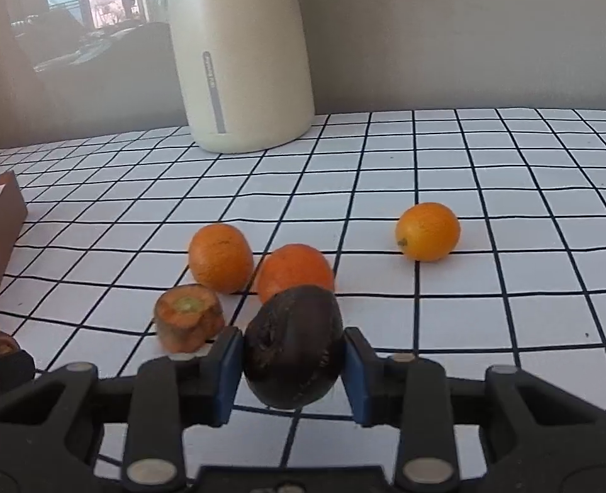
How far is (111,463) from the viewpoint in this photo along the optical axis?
157 mm

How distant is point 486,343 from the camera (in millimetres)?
204

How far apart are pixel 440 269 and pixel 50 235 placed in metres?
0.31

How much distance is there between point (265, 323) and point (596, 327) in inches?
6.58

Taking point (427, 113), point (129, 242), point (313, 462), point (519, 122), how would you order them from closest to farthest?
1. point (313, 462)
2. point (129, 242)
3. point (519, 122)
4. point (427, 113)

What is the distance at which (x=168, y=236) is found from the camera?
0.33 metres

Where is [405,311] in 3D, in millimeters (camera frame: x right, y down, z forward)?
(51, 33, 231)

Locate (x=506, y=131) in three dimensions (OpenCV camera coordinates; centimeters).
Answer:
(19.7, -10.9, 41.5)

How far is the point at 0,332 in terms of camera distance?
0.610 feet

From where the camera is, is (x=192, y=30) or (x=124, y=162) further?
(x=124, y=162)

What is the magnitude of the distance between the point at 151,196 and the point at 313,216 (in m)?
0.15

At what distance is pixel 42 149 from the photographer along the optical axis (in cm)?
58.7

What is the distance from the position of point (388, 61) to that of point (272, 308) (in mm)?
439

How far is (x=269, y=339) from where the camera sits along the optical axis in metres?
0.13

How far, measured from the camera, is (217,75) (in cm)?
40.1

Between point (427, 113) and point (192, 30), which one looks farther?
point (427, 113)

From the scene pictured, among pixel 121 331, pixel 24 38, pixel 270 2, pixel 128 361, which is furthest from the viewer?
pixel 24 38

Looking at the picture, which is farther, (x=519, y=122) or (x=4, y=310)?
(x=519, y=122)

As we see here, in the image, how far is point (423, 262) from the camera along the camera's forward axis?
0.866ft

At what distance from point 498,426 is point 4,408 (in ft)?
0.29

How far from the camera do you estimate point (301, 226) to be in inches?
12.47

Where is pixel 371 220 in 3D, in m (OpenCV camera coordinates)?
(0.046, -0.017, 0.311)

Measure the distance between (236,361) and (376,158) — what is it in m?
0.31
